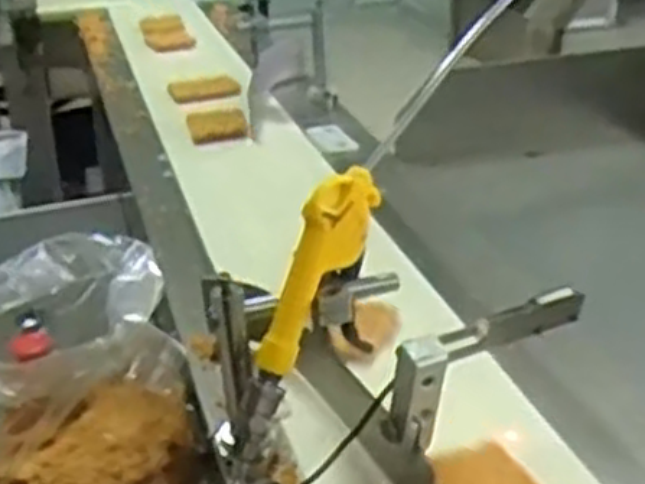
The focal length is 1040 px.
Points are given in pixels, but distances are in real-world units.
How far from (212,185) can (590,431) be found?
56.9cm

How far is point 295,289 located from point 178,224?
0.416 m

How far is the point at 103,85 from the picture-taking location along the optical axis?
1.481m

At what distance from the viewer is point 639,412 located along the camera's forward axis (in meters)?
0.678

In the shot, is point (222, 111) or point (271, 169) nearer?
point (271, 169)

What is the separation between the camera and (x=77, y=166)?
2.319m

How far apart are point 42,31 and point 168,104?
736 millimetres

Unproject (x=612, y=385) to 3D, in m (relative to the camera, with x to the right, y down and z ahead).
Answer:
(0.198, 0.097, 0.706)

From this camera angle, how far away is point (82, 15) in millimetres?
1836

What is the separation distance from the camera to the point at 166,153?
1191 mm

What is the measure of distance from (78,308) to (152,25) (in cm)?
103.6

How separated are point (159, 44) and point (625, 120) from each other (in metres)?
0.742

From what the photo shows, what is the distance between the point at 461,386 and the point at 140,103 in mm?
855

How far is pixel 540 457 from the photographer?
627mm

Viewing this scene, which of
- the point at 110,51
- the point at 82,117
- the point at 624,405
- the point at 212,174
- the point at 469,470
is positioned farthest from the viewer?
the point at 82,117

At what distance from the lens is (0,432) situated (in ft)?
2.340

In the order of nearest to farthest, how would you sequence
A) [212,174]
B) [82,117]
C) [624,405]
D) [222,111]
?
[624,405]
[212,174]
[222,111]
[82,117]

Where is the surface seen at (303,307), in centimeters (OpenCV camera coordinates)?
(-1.1, 3.9, 61.9)

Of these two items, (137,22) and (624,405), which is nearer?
(624,405)

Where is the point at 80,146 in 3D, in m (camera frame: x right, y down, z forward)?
(-0.535, -0.210, 2.289)

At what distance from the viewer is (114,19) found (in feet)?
5.926

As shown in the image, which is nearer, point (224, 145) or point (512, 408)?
point (512, 408)

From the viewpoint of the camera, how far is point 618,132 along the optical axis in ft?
4.133
